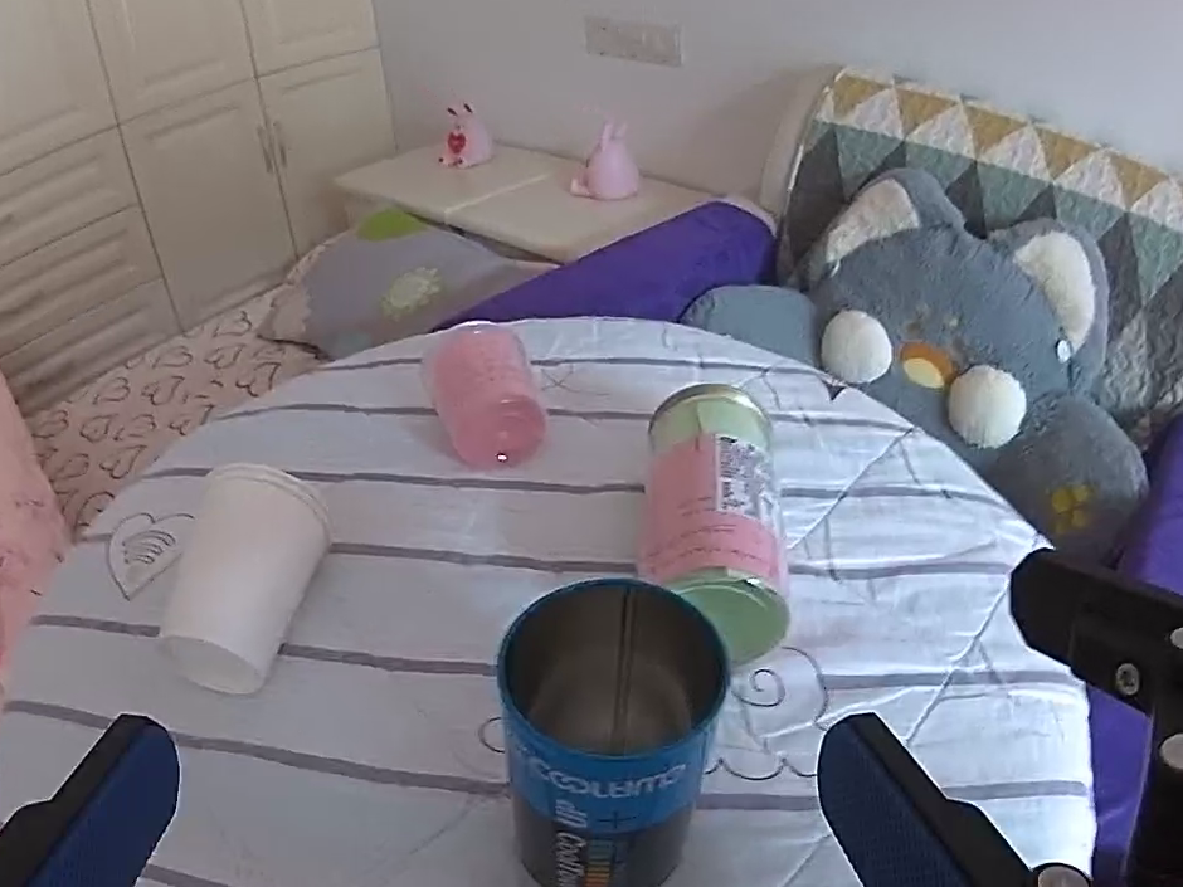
Does a tool sliding straight from the grey plush toy at x=974, y=336 to the pink cup at x=478, y=370 move toward the image's right edge? -> no
If a horizontal line swept down the image from its top edge, which would it touch first, the white cup at x=254, y=546 or the grey plush toy at x=974, y=336? -> the grey plush toy
Which way, left or right, should you tell someone standing behind the camera and facing the same way to turn so the grey plush toy at x=974, y=336 is straight ahead? -> right
A robot reported the grey plush toy at x=974, y=336 as the less distant object compared with the white cup at x=254, y=546. Was that report accurate? -> no
Trimming the picture strip by strip from its bottom, does the grey plush toy at x=974, y=336 survive longer than the white cup at x=254, y=546? -> yes
Which vertical line of a 3x3 composition grid lies farther from the white cup at x=254, y=546: right or left? -> right
